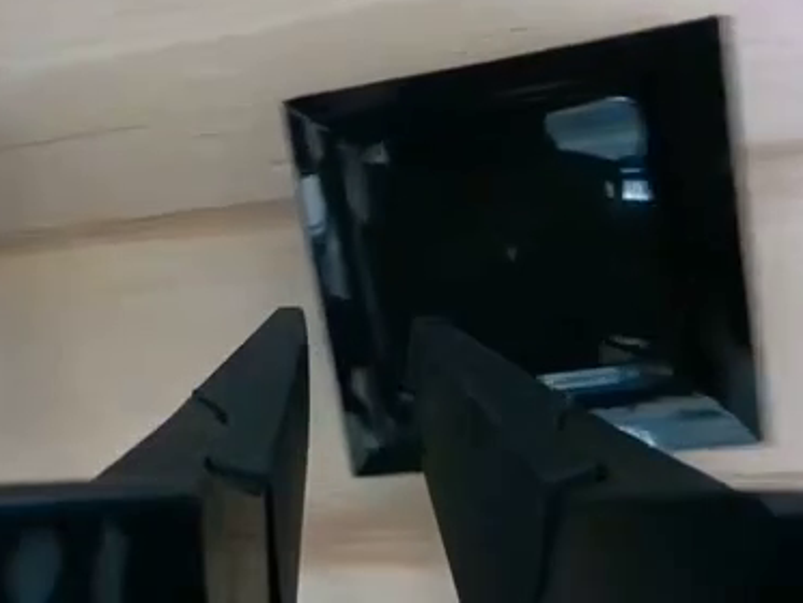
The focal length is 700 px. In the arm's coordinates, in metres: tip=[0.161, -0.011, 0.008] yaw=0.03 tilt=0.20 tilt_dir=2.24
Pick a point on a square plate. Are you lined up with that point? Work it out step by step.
Square plate: pixel (532, 237)
Where the gripper would land: (367, 320)
Offset right in the image ≈ 0.027 m
Offset up in the image ≈ 0.014 m
Image right, in the arm's axes = (cos(yaw), sin(yaw)) = (cos(0.03), sin(0.03)) = (1.000, 0.030)
Image up, in the arm's axes = (-sin(yaw), cos(yaw)) = (-0.030, 1.000)
Move = offset right × image right + offset up × image up = 0.027 × (1.000, 0.030) + 0.014 × (-0.030, 1.000) = (0.027, 0.015) m
Target = tip + move = (0.161, -0.011) + (0.027, 0.015) = (0.188, 0.004) m
Distance to move = √(0.027² + 0.015²) = 0.031 m
Lined up (within 0.02 m)? 0.031 ≥ 0.02, so no
